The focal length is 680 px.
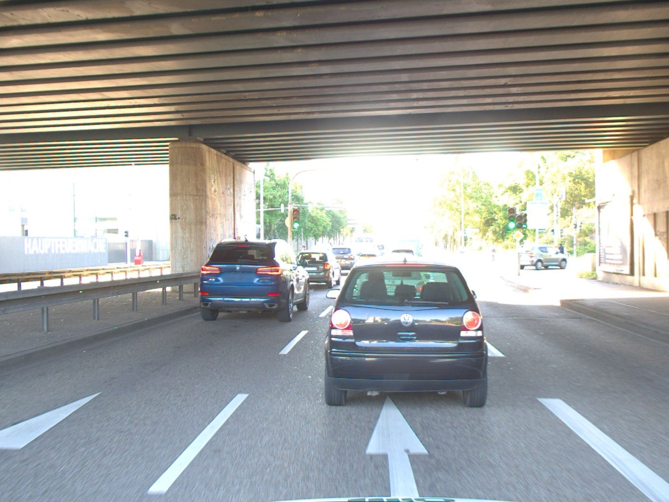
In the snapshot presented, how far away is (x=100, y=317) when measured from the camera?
546 inches

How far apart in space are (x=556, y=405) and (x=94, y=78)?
494 inches

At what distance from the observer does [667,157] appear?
20623mm

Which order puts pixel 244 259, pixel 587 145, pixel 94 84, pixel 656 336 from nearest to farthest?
pixel 656 336 → pixel 244 259 → pixel 94 84 → pixel 587 145

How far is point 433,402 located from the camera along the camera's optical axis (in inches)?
260

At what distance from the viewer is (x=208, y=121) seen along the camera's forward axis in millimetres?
20240

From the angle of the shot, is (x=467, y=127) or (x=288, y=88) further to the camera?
(x=467, y=127)

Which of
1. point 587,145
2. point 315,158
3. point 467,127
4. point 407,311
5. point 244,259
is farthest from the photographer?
point 315,158

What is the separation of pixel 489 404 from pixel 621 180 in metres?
21.4

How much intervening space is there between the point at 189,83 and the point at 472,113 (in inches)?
362

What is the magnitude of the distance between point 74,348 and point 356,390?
20.2 feet

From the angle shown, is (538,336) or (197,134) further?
(197,134)

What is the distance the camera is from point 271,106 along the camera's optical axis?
18460 mm

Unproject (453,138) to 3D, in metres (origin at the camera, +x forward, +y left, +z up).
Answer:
(23.92, -4.26, 3.84)

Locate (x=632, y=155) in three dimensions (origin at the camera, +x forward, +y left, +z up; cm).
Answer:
(2376, -1071, 327)

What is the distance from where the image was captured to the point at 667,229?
20672 millimetres

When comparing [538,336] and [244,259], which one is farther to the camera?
[244,259]

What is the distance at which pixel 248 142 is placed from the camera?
977 inches

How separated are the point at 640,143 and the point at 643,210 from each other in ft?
12.1

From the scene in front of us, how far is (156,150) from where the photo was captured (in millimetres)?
26837

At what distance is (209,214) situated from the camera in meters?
23.2

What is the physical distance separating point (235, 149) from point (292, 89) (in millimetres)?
10034

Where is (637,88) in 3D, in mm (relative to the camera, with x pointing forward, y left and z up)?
(16255, -7432, 3797)
